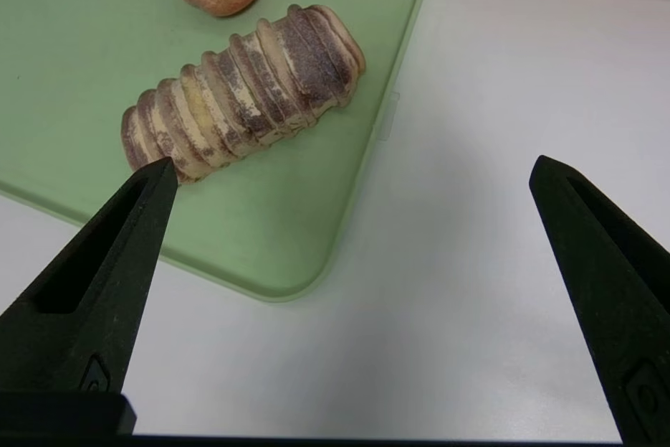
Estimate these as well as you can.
**Question:** Set the gripper width for the striped bread roll: how wide is it in inches?
**Answer:** ~2.5 inches

**Question:** What is the longest measurement of the striped bread roll in inches?
**Answer:** ~5.8 inches

**Question:** Kindly provide the distance between the striped bread roll at (243, 92) and the tray at (29, 74). Measure in inches.
**Answer:** ~8.3 inches

